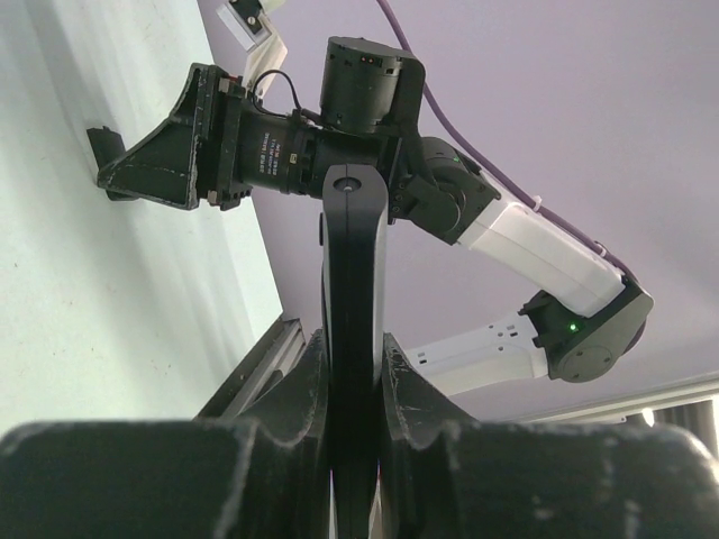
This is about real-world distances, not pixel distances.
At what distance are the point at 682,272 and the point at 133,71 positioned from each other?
91.2 cm

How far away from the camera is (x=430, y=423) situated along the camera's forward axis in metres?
0.08

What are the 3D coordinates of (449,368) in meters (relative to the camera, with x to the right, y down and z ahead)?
(0.097, 0.108, 0.494)

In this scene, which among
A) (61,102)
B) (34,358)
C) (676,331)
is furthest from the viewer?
(676,331)

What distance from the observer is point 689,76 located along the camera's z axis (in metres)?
0.72

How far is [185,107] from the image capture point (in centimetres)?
30.9

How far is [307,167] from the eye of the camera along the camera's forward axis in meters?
0.33

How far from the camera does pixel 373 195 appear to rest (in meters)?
0.09

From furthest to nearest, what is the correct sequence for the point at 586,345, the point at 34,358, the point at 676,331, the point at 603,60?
the point at 676,331, the point at 603,60, the point at 586,345, the point at 34,358

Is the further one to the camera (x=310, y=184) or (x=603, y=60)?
(x=603, y=60)

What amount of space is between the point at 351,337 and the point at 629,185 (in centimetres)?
83.8

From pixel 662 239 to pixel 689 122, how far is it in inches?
7.92

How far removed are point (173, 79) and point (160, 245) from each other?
240 millimetres

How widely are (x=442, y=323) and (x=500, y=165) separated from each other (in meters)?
0.31

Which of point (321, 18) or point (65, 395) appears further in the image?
point (321, 18)

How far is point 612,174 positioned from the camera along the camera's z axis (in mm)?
763

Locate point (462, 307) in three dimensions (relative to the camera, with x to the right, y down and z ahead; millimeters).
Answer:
(187, 64, 831)

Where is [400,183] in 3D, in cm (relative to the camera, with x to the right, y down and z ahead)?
(2.8, -6.8, 33.6)

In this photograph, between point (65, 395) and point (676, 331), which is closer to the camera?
point (65, 395)

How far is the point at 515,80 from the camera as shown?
2.420ft

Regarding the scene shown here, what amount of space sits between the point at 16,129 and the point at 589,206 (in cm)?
80.0

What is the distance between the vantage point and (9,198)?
24.6 cm

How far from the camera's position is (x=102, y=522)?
3.5cm
